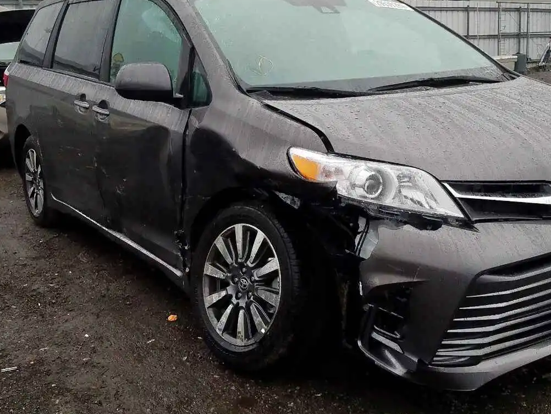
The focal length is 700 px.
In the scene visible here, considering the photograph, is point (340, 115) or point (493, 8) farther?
point (493, 8)

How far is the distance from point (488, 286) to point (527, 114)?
974 mm

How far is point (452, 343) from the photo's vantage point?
244 centimetres

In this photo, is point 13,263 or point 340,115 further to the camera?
point 13,263

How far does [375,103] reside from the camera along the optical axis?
2966 mm

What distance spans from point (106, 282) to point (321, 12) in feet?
6.90

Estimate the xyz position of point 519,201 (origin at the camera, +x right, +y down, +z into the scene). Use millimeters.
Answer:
(883, -21, 2505)

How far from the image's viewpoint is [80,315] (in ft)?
12.9

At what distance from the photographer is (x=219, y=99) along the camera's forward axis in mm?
3104

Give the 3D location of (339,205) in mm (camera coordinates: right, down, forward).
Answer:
(235, -6, 2549)

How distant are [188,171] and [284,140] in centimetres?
64

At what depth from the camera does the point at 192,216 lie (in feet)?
10.6

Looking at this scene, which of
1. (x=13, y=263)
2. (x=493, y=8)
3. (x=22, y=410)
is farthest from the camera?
(x=493, y=8)

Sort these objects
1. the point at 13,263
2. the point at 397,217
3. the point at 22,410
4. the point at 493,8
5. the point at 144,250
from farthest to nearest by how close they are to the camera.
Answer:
the point at 493,8 → the point at 13,263 → the point at 144,250 → the point at 22,410 → the point at 397,217

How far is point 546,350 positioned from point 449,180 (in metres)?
0.71

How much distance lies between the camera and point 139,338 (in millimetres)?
3603

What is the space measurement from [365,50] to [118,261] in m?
2.27

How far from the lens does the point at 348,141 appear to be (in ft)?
8.62

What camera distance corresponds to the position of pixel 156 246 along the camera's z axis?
3.63 m

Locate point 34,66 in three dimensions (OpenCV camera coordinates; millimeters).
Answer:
(-1761, -1029, 5096)

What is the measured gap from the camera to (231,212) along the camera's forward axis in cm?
298

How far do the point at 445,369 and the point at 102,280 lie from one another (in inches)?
102
